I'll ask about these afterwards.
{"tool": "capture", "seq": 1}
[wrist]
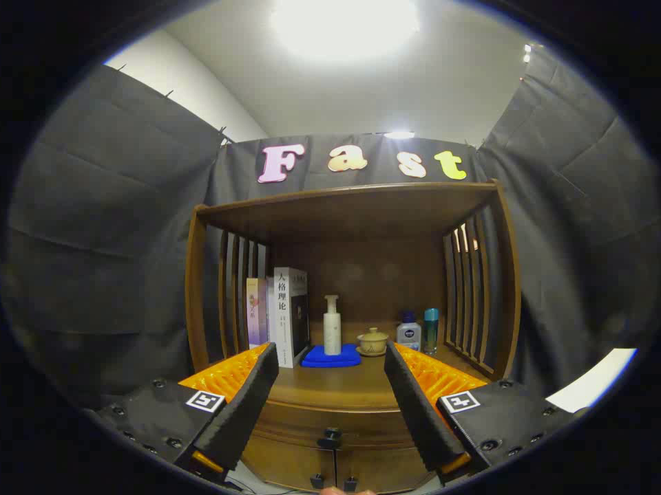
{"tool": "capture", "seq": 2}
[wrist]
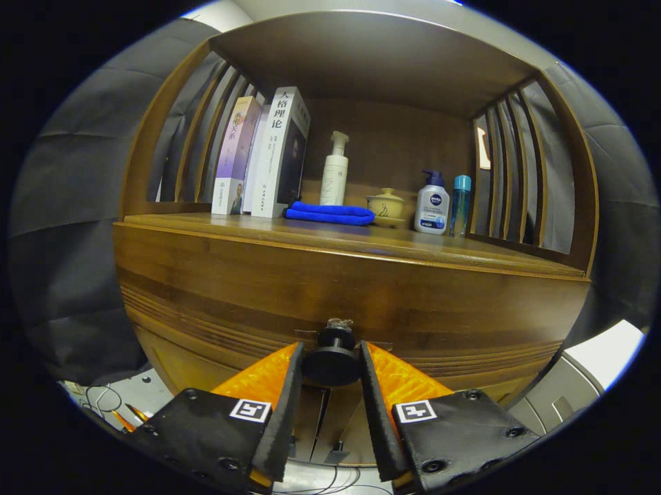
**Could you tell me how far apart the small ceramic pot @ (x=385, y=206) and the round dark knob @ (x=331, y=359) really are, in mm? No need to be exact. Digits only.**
328

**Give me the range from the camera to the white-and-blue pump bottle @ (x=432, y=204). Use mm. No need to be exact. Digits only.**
380

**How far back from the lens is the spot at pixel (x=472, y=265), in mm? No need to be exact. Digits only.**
132

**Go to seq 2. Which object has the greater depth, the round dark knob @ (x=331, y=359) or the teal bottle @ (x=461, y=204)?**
teal bottle

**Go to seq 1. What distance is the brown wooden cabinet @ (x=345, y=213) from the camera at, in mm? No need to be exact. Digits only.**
421

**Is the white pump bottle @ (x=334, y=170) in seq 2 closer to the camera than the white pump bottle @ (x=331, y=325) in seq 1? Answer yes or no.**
Yes.

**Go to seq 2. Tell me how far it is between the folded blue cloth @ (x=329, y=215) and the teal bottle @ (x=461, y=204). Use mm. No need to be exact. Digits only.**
260

